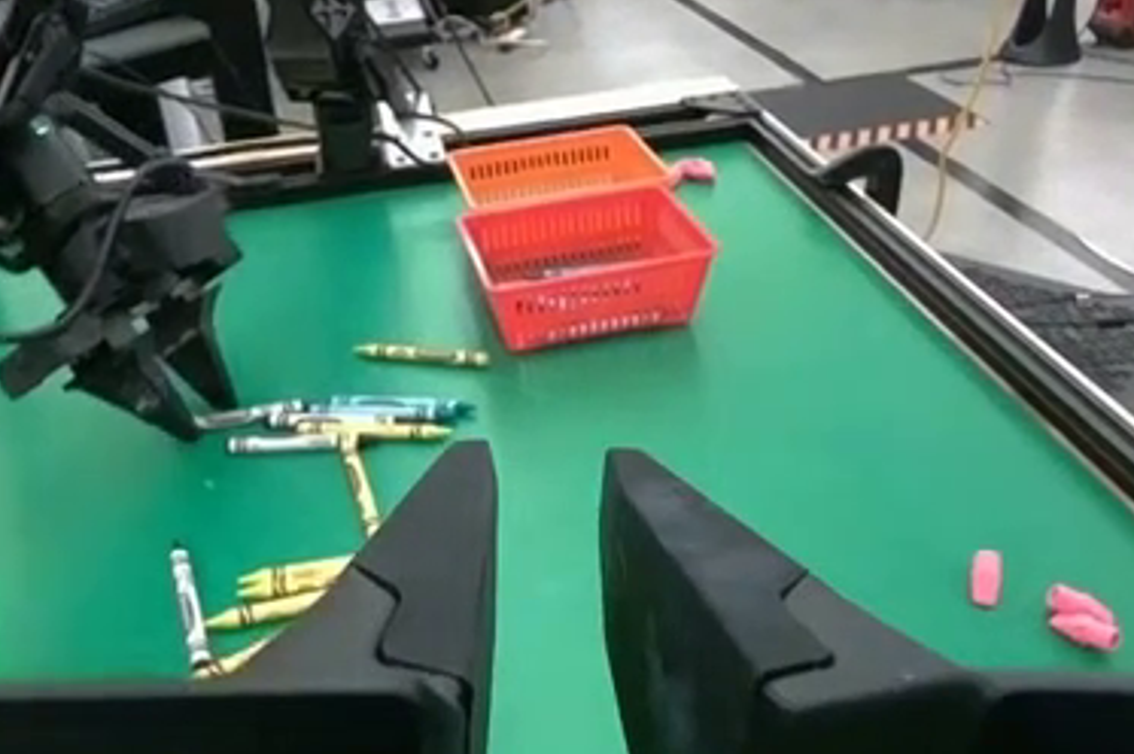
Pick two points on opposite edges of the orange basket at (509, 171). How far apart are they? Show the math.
Actual size ≈ 15.9 cm
Edges: (456, 180), (649, 151)
Size in the image = √((649 − 456)² + (180 − 151)²) = 195 px
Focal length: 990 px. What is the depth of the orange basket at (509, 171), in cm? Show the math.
Depth = focal length × actual size ÷ size in the image = 990 × 15.9 ÷ 195 = 80.7 cm
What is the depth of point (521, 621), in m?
0.453
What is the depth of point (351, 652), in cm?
6.2
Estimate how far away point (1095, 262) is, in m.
2.249
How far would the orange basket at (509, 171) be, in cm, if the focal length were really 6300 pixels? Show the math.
Depth = focal length × actual size ÷ size in the image = 6300 × 15.9 ÷ 195 = 513.7 cm
